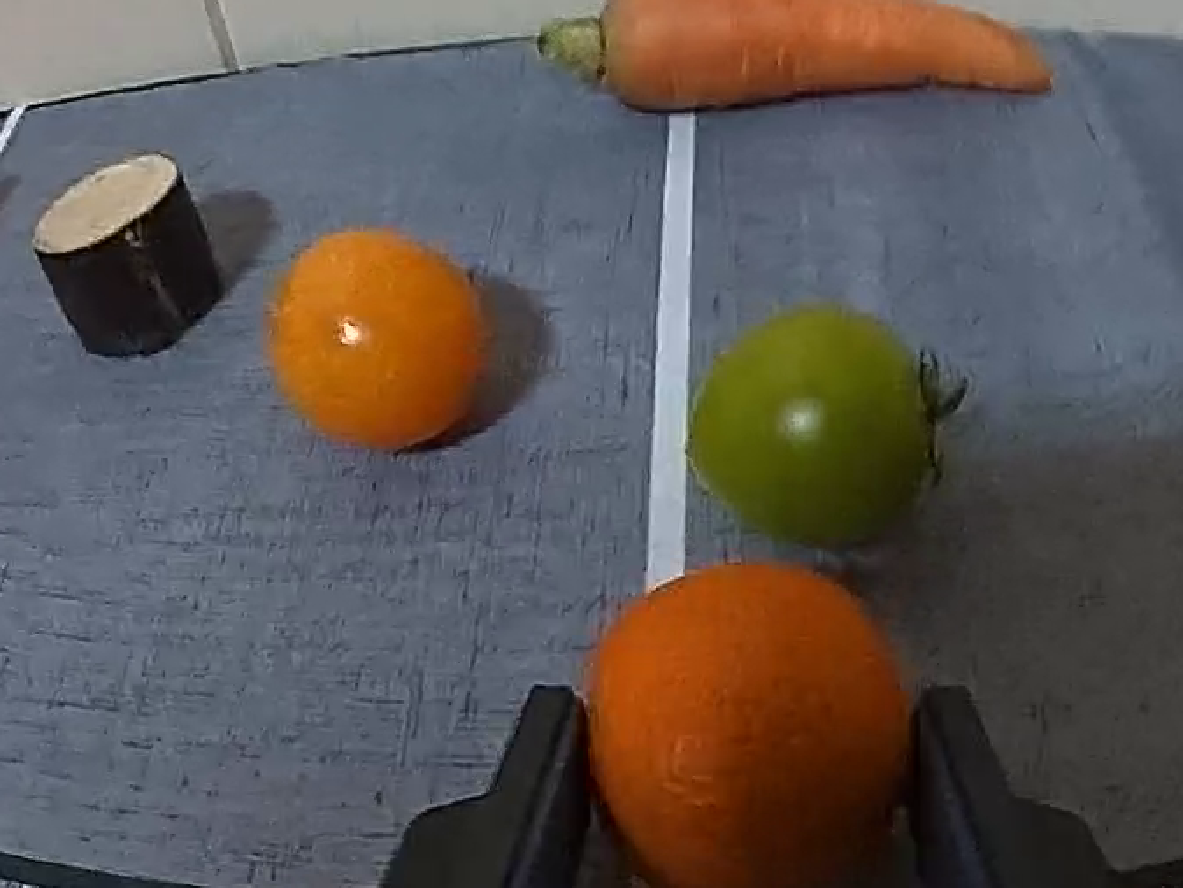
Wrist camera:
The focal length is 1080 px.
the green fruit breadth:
3.2 cm
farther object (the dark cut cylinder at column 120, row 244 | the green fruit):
the dark cut cylinder
